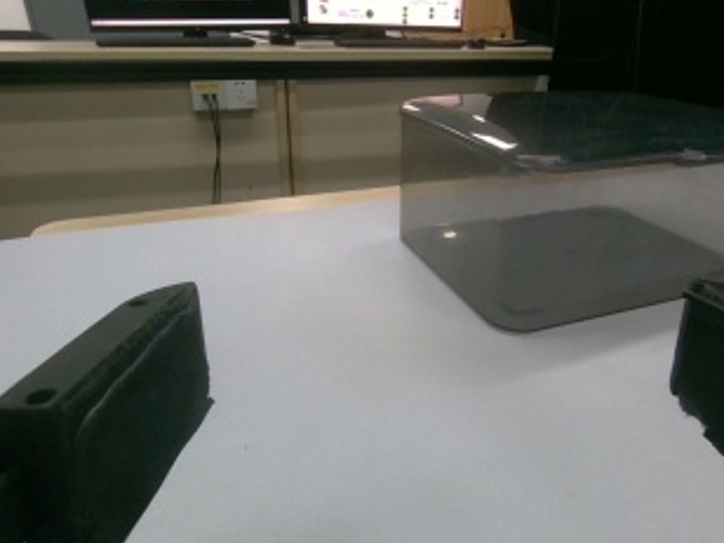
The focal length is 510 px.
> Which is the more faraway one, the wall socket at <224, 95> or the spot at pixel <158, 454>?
wall socket at <224, 95>
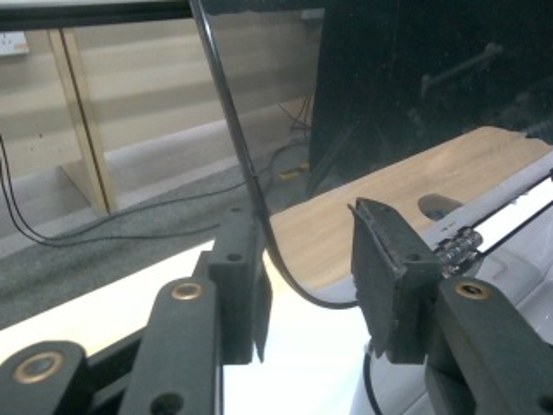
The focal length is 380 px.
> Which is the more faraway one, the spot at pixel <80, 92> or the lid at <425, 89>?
spot at pixel <80, 92>
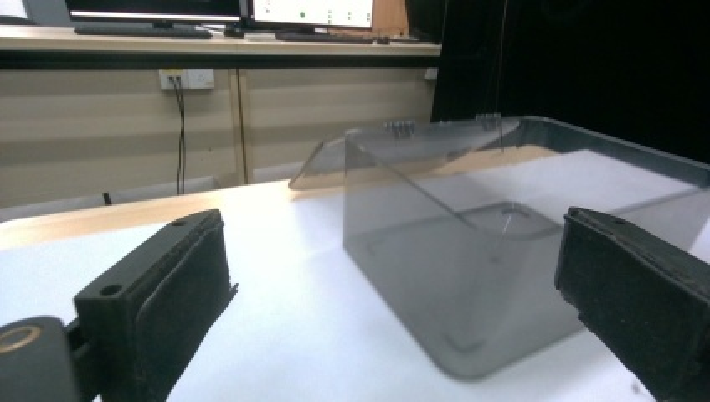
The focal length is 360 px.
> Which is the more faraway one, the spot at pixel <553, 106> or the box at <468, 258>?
spot at pixel <553, 106>
